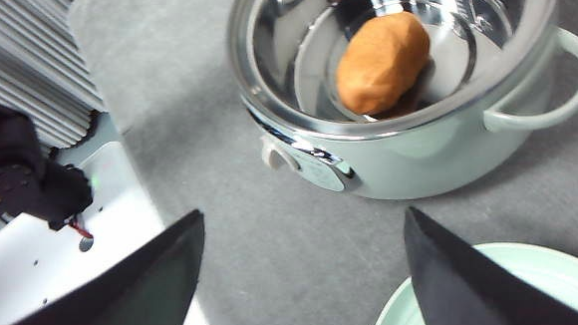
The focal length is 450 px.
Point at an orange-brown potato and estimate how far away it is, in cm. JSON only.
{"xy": [386, 56], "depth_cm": 33.8}
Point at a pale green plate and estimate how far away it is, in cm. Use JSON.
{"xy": [571, 280], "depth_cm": 30.2}
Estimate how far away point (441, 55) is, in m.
0.401
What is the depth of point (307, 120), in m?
0.304
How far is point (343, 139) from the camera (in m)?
0.284
